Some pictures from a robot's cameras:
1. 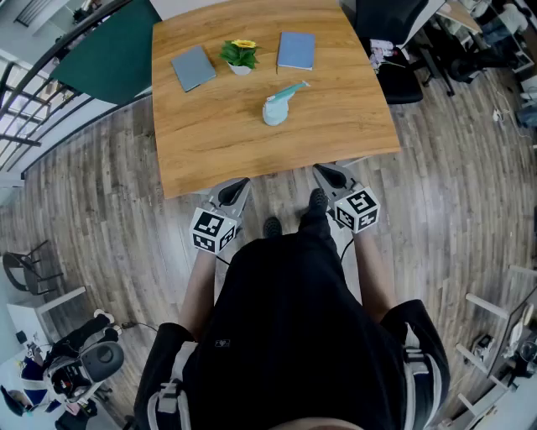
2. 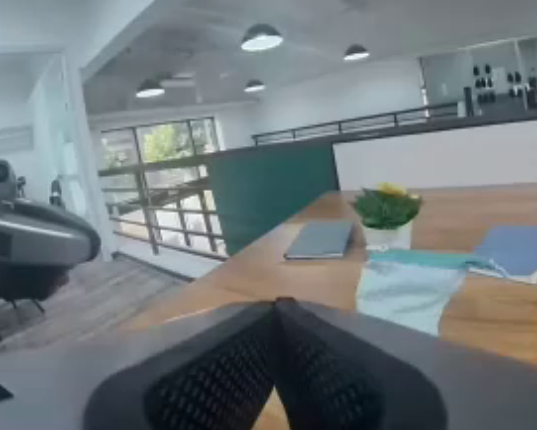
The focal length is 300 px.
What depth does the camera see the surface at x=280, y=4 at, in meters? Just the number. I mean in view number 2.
3.95
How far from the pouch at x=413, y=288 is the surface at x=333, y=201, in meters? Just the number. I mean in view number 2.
0.78
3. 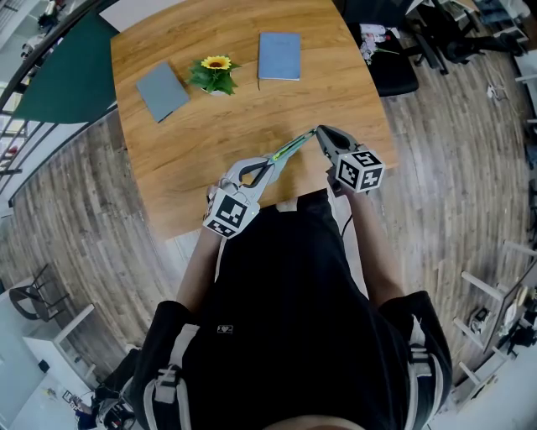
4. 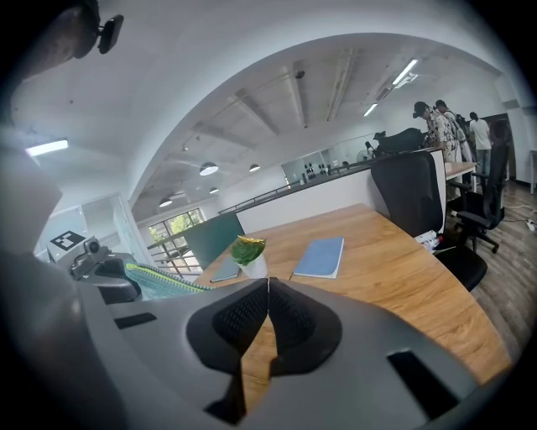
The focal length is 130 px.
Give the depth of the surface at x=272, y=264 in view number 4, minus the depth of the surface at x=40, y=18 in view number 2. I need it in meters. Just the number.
-1.65
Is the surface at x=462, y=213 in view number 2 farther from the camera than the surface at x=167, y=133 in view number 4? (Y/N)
N
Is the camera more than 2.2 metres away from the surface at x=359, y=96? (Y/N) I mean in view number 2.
Y
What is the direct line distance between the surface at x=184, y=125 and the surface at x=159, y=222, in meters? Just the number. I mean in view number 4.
4.58
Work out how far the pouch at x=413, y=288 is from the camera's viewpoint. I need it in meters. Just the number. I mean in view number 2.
0.35
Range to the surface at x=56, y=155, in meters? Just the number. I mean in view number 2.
3.17
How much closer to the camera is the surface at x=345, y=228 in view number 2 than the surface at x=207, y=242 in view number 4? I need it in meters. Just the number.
0.36
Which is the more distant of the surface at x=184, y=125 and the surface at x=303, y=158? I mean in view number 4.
surface at x=303, y=158
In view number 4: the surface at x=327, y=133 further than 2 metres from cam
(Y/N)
Y
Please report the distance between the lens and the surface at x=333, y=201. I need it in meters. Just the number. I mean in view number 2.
1.12
